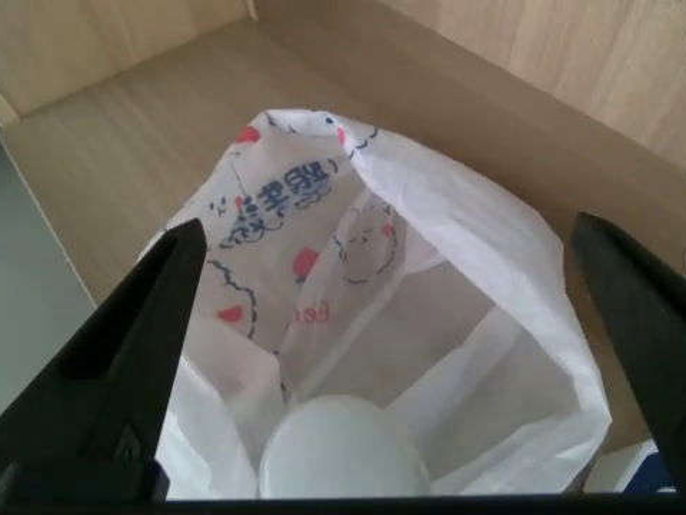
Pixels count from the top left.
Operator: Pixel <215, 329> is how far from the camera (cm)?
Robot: About 31 cm
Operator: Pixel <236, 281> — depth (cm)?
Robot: About 35 cm
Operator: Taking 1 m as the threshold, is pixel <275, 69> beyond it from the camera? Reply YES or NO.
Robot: NO
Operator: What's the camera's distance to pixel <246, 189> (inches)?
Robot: About 14 in
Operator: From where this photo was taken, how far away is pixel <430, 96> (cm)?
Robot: About 49 cm
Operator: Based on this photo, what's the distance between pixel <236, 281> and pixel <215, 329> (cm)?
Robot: About 5 cm
